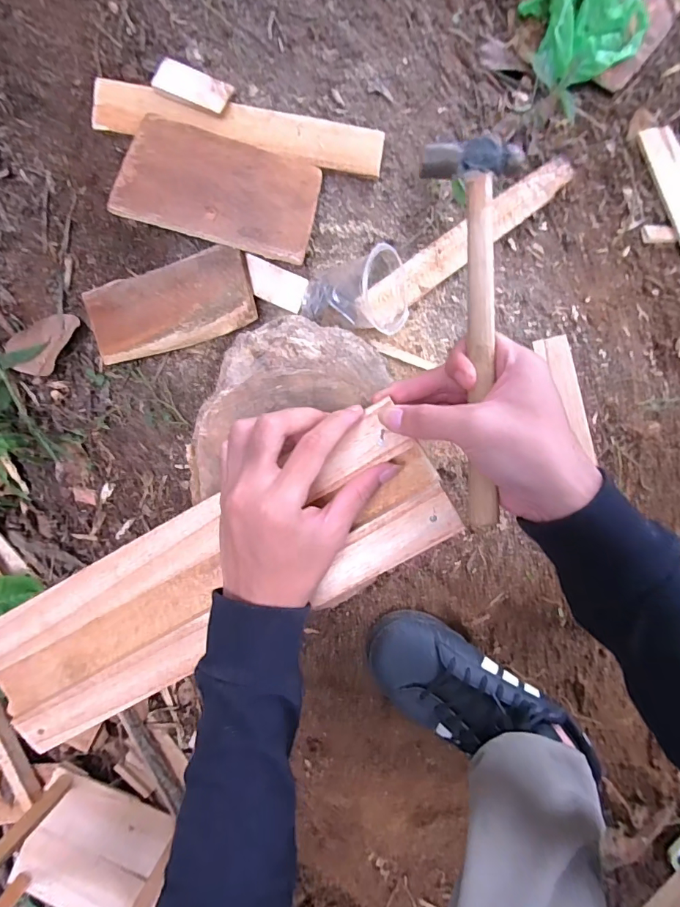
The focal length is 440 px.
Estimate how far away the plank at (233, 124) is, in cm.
43.9
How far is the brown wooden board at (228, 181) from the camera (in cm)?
42.8
